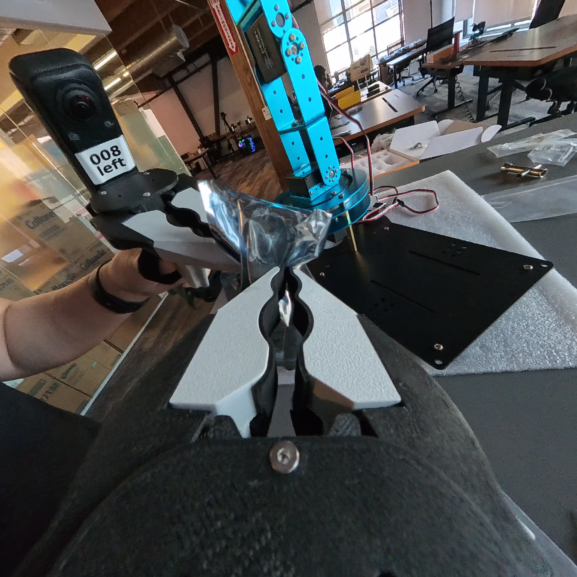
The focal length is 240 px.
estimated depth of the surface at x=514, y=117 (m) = 2.73
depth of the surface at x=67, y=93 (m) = 0.15
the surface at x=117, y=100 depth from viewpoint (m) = 2.86
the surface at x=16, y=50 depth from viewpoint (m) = 2.63
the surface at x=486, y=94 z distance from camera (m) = 2.85
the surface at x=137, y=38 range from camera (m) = 4.67
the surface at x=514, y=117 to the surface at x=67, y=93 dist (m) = 4.13
